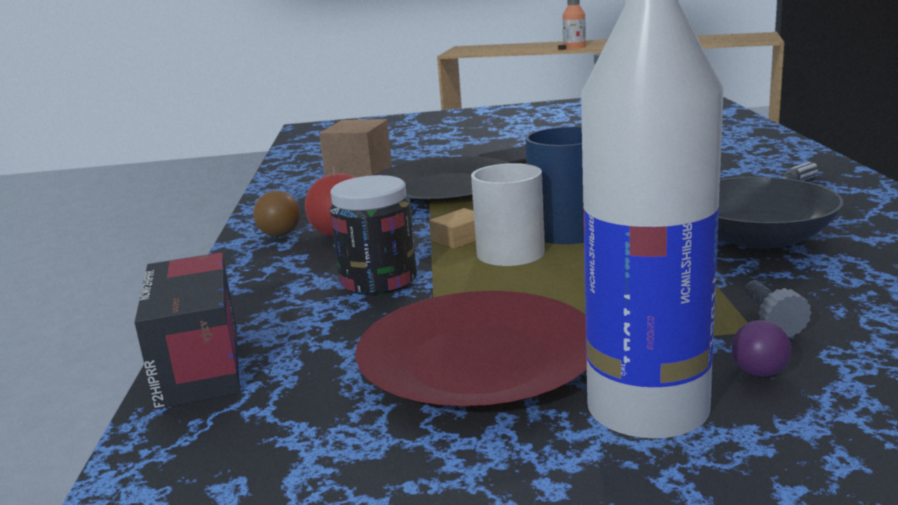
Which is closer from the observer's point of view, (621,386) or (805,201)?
(621,386)

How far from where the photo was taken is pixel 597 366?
584mm

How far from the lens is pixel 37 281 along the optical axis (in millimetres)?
3533

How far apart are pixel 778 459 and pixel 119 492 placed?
43.9cm

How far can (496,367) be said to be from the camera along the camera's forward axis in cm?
67.6

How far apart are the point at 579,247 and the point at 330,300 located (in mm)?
279

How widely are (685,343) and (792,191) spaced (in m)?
0.471

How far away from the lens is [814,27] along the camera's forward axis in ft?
8.654

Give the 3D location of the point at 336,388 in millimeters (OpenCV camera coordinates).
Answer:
(-91, 110, 673)

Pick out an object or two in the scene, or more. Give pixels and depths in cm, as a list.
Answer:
- plate (475,348): 70.9 cm
- block (453,229): 93.5 cm

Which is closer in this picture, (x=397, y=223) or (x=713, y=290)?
(x=713, y=290)

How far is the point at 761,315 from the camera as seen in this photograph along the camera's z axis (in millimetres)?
695

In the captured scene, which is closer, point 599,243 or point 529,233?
point 599,243

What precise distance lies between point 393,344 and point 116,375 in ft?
7.358

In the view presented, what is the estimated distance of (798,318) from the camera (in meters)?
0.689

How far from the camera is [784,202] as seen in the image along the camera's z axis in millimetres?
944

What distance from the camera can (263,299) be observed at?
854mm

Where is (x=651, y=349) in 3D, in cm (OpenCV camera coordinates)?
(13.4, 6.4, 55.2)
